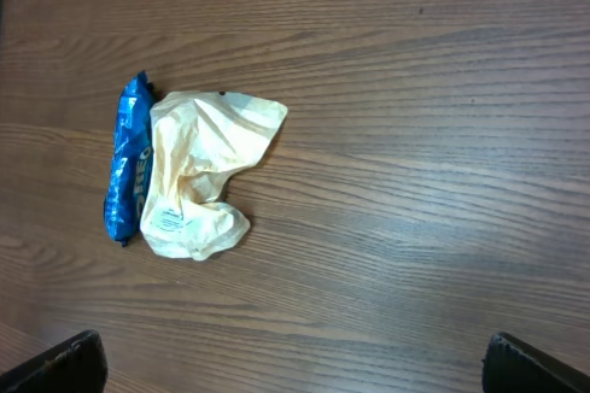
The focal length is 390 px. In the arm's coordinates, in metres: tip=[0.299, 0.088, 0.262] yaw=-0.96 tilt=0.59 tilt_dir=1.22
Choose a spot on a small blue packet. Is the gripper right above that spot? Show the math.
Small blue packet: pixel (133, 151)
Spot straight below the gripper: (402, 262)
Gap right in the image ≈ -0.275 m
Gap up in the image ≈ 0.109 m
Image right, in the arm's axes = (cos(yaw), sin(yaw)) = (cos(-0.96), sin(-0.96)) = (0.574, -0.819)
Image up, in the arm's axes = (-sin(yaw), cos(yaw)) = (0.819, 0.574)
Move = gap right · image right + gap up · image up = -0.275 · (0.574, -0.819) + 0.109 · (0.819, 0.574) = (-0.069, 0.288) m
Target = tip + move = (0.299, 0.088) + (-0.069, 0.288) = (0.230, 0.376) m
Length of the move = √((-0.069)² + 0.288²) = 0.296 m
Lined up (within 0.02 m)? 0.296 ≥ 0.02, so no
